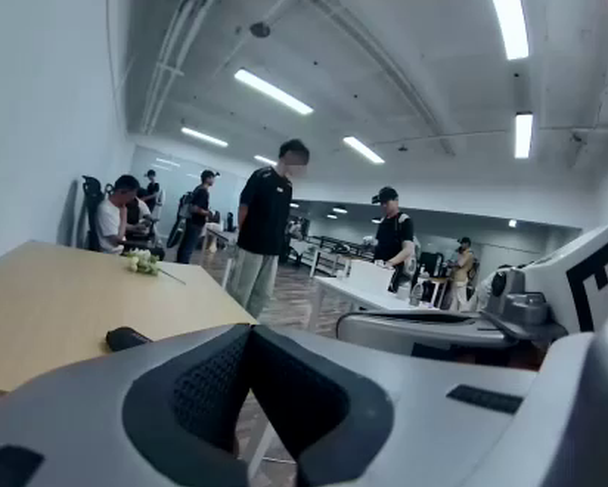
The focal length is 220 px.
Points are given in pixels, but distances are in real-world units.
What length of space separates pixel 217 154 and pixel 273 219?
4571 millimetres

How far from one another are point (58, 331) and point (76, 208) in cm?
186.9

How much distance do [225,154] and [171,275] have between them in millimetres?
5185

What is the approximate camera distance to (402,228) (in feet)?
6.639

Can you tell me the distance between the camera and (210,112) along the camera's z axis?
4.567 m

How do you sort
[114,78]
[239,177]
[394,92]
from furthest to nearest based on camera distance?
[239,177]
[394,92]
[114,78]

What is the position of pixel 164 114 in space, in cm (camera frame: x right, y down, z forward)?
(-326.2, -314.7, 413.0)

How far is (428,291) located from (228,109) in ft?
17.991

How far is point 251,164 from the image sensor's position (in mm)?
5729

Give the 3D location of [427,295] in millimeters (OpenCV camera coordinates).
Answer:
(2115, 907, 3784)

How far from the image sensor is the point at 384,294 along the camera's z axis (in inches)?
68.85

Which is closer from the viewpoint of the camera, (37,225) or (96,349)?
(96,349)

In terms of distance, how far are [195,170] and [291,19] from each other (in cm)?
409.5

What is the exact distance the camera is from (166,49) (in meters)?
1.522

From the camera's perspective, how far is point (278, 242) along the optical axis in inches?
67.66

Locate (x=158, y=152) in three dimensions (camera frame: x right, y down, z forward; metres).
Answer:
(-3.420, -2.173, 4.299)

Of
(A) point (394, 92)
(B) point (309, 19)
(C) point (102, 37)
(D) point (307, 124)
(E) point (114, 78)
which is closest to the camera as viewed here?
(C) point (102, 37)

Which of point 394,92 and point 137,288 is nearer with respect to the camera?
point 137,288

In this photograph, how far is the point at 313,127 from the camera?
4678mm

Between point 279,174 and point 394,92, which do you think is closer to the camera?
point 279,174

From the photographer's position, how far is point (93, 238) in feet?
4.165

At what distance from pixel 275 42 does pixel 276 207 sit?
254.0 cm

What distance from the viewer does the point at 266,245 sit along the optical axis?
1.647 metres
